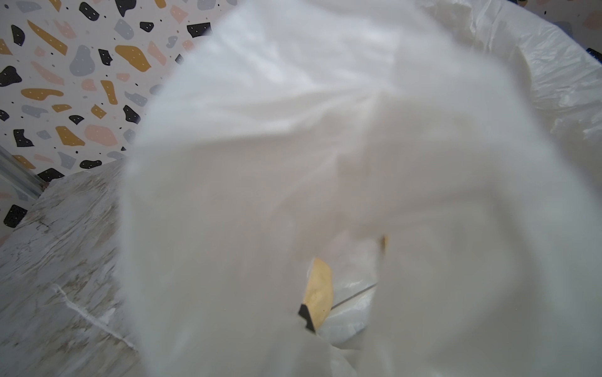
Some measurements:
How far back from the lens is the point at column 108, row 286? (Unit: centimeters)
The distance from the camera to the point at column 108, row 286 is 30.0 cm.
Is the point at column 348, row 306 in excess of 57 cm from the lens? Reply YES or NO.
NO
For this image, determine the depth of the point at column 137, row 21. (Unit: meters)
The camera is separated from the point at column 137, row 21 by 0.444 m.
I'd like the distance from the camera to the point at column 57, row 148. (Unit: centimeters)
The z-distance from the camera to the point at column 57, row 148 is 52.1 cm.
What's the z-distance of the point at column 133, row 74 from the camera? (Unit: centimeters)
From the viewpoint of this photo, the point at column 133, row 74 is 49.1 cm away.
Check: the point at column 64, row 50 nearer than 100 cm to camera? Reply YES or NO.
YES
